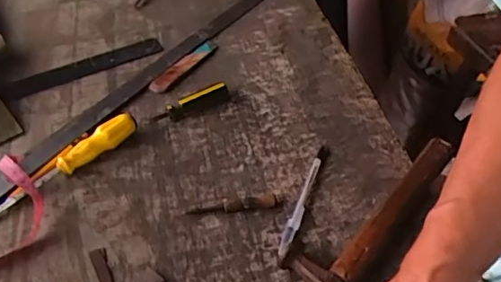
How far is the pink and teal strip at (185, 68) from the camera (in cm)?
72.6
